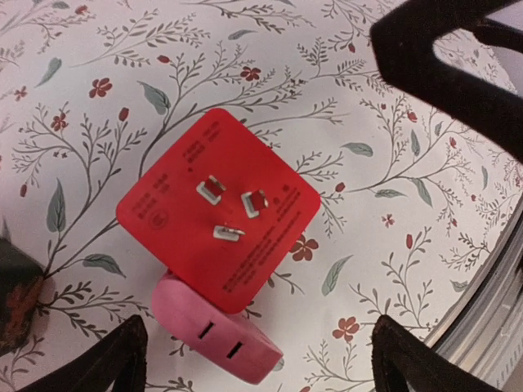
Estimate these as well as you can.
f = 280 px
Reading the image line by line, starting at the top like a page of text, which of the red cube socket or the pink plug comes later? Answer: the pink plug
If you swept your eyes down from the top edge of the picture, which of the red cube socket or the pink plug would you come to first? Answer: the red cube socket
